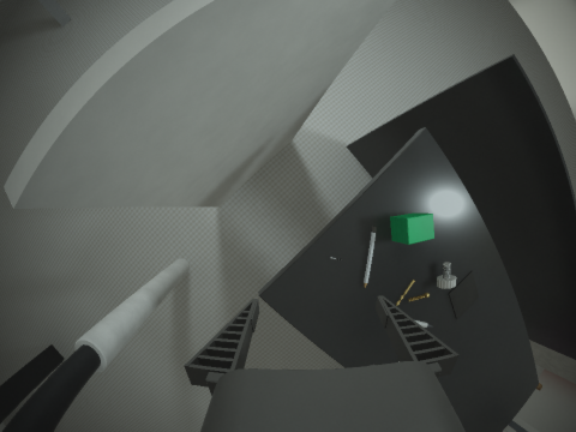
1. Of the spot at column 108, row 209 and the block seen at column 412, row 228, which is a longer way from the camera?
the spot at column 108, row 209
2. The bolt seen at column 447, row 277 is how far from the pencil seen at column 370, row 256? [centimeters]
roughly 20.8 centimeters
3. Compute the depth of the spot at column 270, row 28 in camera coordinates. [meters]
roughly 0.188 meters
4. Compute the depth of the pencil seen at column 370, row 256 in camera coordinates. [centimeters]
roughly 48.4 centimeters
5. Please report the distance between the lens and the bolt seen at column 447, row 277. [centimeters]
roughly 49.5 centimeters
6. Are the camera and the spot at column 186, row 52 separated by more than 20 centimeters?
no
